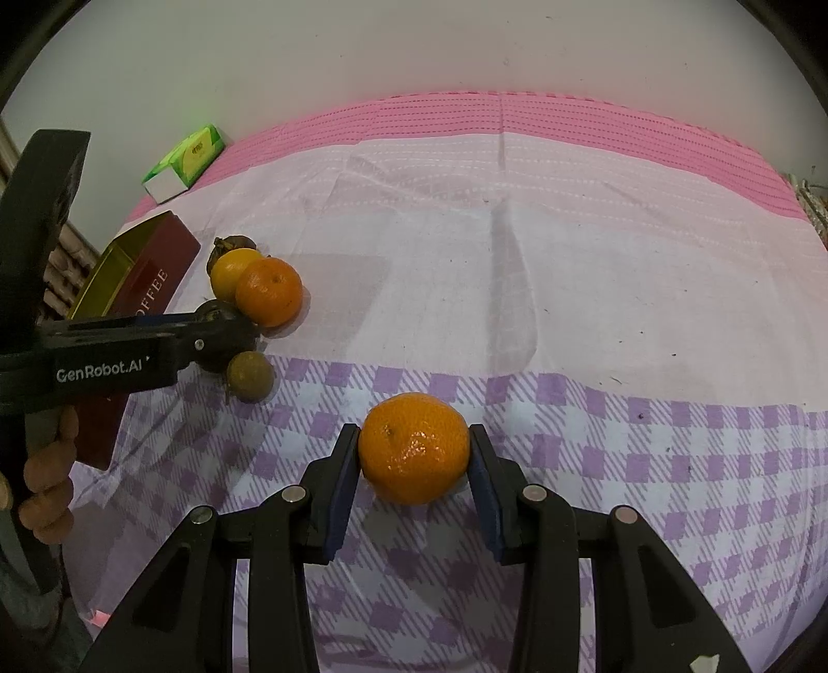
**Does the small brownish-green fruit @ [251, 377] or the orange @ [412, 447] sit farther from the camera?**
the small brownish-green fruit

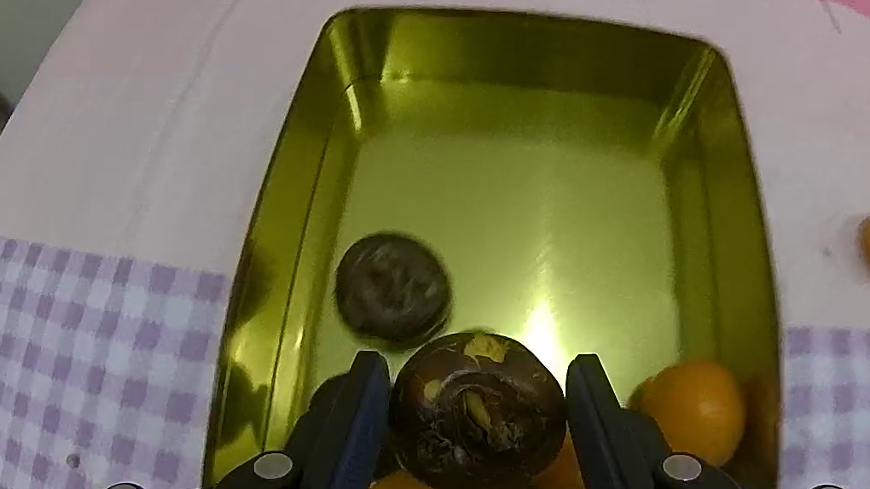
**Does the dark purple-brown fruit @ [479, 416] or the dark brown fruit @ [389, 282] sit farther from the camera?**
the dark brown fruit

